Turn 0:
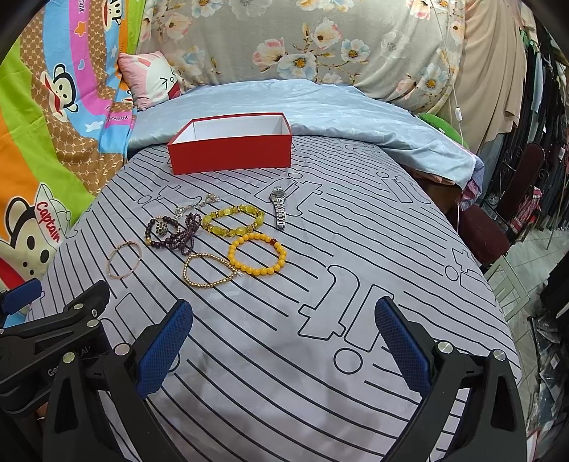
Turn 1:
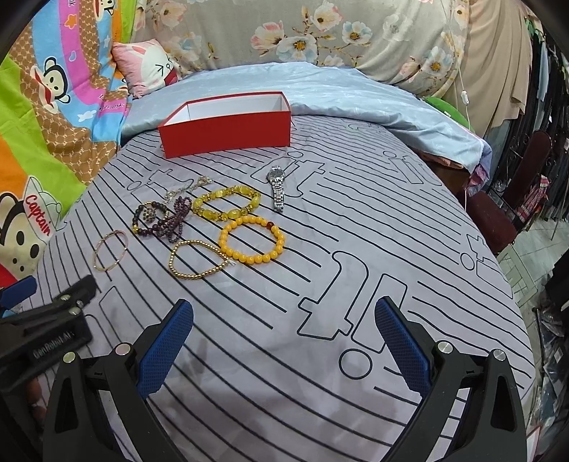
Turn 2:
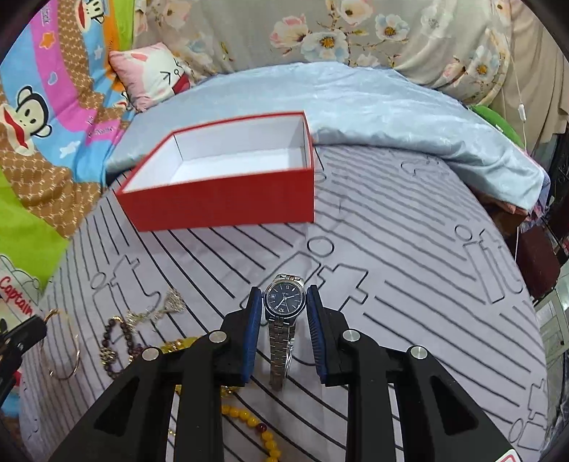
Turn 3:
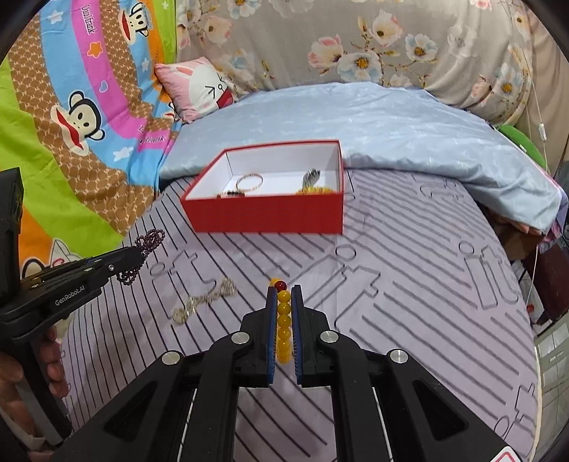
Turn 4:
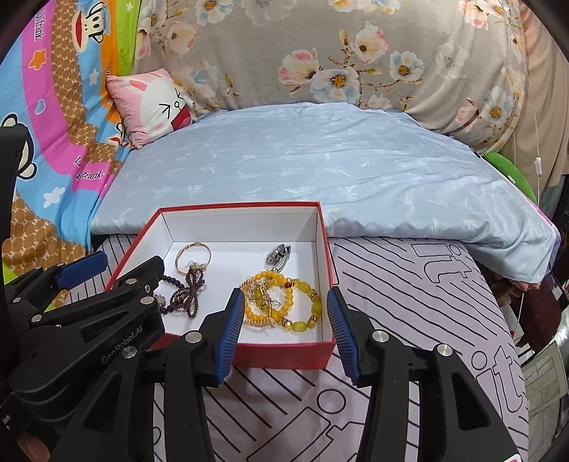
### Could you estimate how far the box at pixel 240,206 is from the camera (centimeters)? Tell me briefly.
Maybe 28.9cm.

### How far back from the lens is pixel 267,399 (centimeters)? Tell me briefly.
Roughly 15.7cm.

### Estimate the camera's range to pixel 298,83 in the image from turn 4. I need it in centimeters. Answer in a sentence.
Its depth is about 83.7cm.

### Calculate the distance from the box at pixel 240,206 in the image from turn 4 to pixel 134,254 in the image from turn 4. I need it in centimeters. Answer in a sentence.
That's roughly 15.2cm.

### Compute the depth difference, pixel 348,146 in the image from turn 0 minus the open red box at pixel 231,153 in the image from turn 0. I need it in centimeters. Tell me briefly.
Looks like 14.1cm.

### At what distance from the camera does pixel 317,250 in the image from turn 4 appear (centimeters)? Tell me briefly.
Looks like 29.2cm.

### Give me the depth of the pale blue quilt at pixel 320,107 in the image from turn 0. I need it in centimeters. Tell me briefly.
Somewhere near 72.0cm.

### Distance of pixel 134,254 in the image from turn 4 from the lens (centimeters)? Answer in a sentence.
It's about 23.3cm away.

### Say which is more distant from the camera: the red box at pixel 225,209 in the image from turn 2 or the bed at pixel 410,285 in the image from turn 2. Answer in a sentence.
The farther one is the red box.

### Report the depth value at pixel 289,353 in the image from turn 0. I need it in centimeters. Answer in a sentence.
I'd say 17.1cm.

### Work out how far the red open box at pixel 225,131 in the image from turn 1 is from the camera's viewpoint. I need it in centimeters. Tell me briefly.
Maybe 33.9cm.

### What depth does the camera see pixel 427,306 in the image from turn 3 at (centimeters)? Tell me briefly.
Close to 19.4cm.

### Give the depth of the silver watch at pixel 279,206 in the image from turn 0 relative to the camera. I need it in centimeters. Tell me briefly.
Around 31.9cm.

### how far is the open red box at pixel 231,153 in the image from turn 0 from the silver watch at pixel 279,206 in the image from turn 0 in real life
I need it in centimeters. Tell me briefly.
Straight line: 14.9cm.

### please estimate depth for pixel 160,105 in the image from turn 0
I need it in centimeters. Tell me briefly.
Around 80.7cm.

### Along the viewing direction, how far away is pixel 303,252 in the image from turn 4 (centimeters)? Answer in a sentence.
Pixel 303,252 in the image from turn 4 sits about 30.3cm away.

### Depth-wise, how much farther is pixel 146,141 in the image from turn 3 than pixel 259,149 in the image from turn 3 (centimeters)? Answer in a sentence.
I'd say 15.4cm.

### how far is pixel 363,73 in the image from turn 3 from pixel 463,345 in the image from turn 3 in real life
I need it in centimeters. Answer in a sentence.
It comes to 117.8cm.

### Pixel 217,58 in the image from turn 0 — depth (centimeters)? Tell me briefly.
About 93.9cm.

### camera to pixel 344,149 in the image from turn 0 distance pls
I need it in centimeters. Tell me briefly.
Estimated at 49.8cm.

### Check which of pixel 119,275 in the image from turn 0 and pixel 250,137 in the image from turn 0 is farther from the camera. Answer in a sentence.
I'd go with pixel 250,137 in the image from turn 0.

